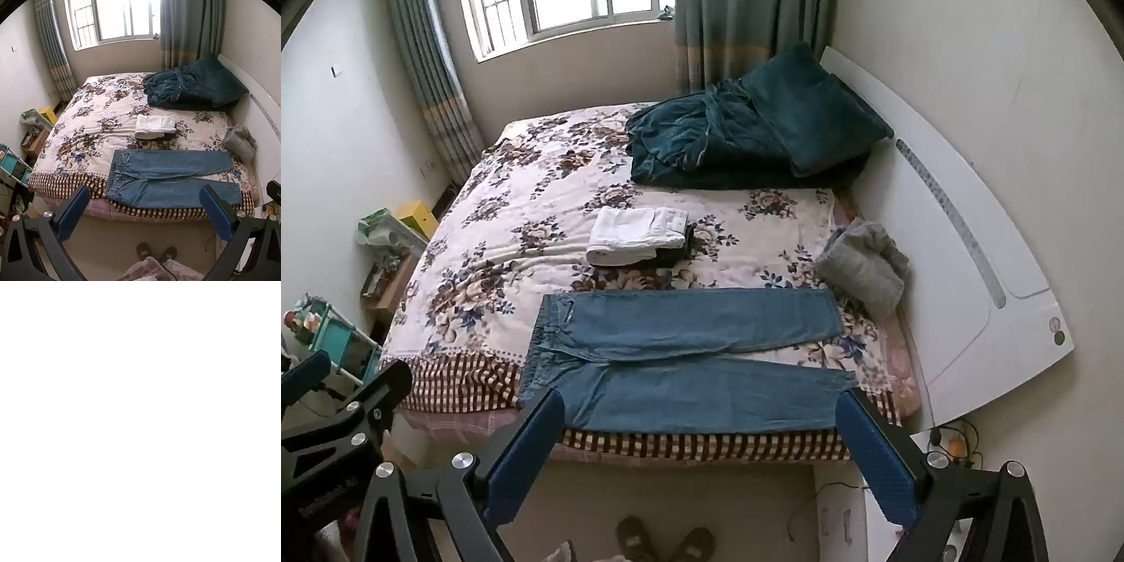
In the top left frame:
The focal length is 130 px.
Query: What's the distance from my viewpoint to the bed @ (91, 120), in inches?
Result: About 45.3 inches.
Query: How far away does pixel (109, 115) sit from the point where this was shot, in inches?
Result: Looks like 46.4 inches.
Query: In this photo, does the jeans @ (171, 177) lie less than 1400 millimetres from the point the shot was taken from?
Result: Yes
